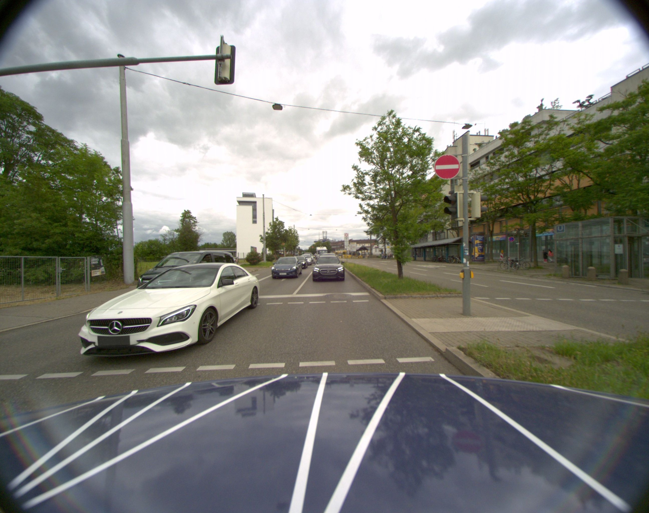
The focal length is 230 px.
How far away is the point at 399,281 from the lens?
9.89m

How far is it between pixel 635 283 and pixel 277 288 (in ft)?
60.7

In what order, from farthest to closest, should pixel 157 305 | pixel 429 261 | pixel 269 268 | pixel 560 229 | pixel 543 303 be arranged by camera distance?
pixel 429 261, pixel 269 268, pixel 560 229, pixel 543 303, pixel 157 305

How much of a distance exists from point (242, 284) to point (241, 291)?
302mm

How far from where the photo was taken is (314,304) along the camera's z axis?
7.63 metres

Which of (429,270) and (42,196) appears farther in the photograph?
(429,270)

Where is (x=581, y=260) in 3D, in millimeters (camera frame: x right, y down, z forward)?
(16792, 88, 14950)

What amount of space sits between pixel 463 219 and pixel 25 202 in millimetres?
17185

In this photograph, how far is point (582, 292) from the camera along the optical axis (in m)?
9.97

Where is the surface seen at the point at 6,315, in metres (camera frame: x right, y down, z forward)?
(-9.28, 1.63, 6.61)

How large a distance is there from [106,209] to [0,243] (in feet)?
13.6

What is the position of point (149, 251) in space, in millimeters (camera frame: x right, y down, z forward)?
(-39983, -1750, 51738)

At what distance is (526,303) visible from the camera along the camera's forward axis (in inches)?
297

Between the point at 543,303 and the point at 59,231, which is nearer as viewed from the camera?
the point at 543,303

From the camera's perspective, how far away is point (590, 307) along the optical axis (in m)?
7.01

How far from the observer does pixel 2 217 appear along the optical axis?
31.5 feet

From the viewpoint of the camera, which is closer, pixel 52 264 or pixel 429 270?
pixel 52 264

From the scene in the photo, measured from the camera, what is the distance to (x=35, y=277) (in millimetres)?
10011

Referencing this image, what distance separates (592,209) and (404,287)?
25.5m

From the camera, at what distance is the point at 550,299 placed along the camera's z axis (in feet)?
26.7

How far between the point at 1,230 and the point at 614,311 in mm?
22043

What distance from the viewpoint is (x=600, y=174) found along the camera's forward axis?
14.5 meters

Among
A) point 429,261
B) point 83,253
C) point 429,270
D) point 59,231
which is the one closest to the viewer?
point 59,231
